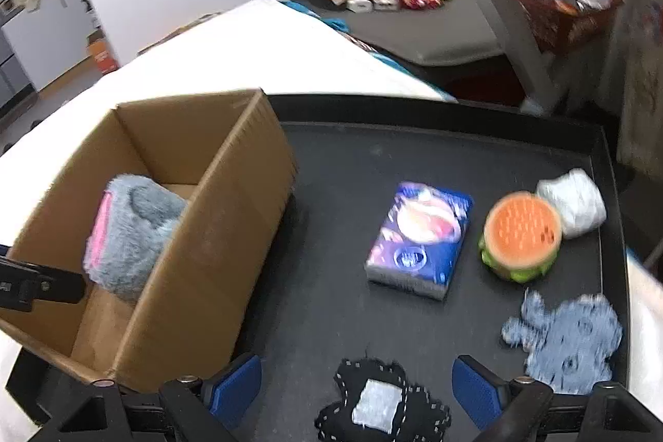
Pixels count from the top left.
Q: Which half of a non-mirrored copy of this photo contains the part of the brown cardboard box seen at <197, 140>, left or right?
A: left
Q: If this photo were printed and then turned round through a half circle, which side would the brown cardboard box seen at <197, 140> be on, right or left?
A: right
